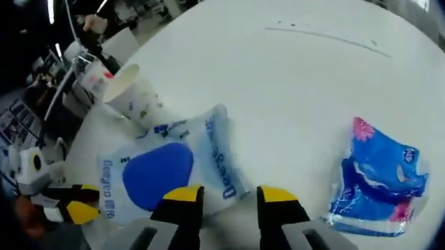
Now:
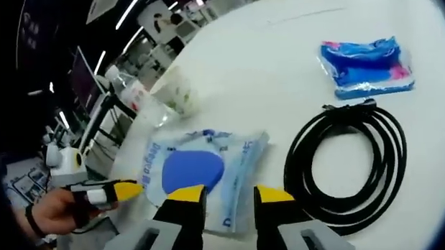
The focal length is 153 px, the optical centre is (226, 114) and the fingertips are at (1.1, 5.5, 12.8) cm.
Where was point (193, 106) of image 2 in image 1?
[151, 122]
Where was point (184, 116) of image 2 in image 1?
[142, 126]
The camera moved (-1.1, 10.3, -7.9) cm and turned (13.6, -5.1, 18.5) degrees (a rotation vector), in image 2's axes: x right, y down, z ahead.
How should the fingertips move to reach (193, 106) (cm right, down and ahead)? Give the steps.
Match in image 1: (151, 122)
Lens distortion: small
With the camera's turn undone = (151, 122) rotated by (-13.6, 5.1, -18.5) degrees = (176, 180)
Disparity in y = 180 - 106 = 74 px
Pixels from centre = 180 - 114 = 66 px
Depth = (focal length * move down - pixels from centre * move ahead) / disparity = (153 * 10.3 - 66 * (-7.9)) / 74 = (1575.9 - (-521.4)) / 74 = 2097.3 / 74 = 28.3 cm
Right of the camera ≈ -6.3 cm
Down from the camera ≈ -1.5 cm
From the fingertips = (right, down, depth) - fingertips = (-6.3, -1.5, 28.3) - (1.1, 5.5, 12.8) = (-7.4, -7.0, 15.5) cm
Between the fingers? no
